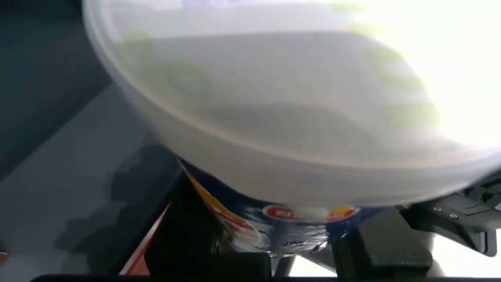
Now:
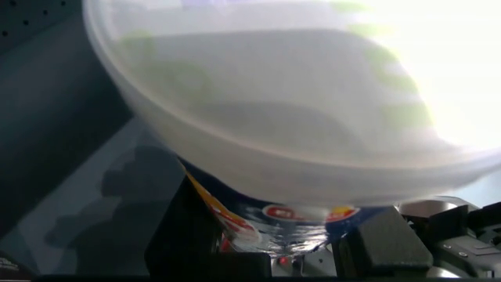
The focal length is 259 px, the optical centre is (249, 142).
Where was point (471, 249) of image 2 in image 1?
[461, 209]
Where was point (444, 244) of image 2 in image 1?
[434, 207]
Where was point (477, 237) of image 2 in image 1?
[466, 195]
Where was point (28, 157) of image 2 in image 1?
out of view
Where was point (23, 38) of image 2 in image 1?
out of view
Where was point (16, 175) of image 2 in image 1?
out of view
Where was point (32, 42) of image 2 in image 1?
out of view
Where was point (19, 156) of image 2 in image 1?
out of view
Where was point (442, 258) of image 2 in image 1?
[434, 222]
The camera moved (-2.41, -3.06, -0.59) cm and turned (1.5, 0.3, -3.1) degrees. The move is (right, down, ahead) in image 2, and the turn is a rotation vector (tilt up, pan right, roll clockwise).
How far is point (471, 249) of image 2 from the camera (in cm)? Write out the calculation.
Match in image 1: (461, 209)
Lens distortion: small
Without the rotation = (461, 209) rotated by (-1.5, -0.3, 3.1) degrees = (456, 227)
Parallax in y = 227 − 249 = -22 px
Pixels from centre = 227 − 142 = 85 px
Depth = (focal length × move down − pixels from centre × move ahead) / parallax = (259 × (-3.06) − 85 × (-0.59)) / (-22) = (-792.54 − (-50.15)) / (-22) = -742.39 / (-22) = 33.7 cm
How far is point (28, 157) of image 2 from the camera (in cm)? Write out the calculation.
Match in image 1: out of view, so can't triangulate
Estimated depth ≈ 22.4 cm
